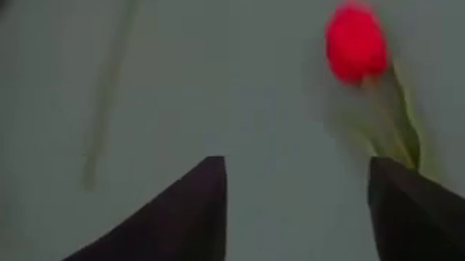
The red tulip located at (x=356, y=46) — depth? In inches, please. Leave out the unit.
=> 10.1
What's the actual width across the red tulip located at (x=356, y=46)? In inches, please. Leave out the unit.
=> 1.2
Need to know how long the red tulip located at (x=356, y=46) is before moving on. In inches, please. Leave out the unit.
=> 1.7
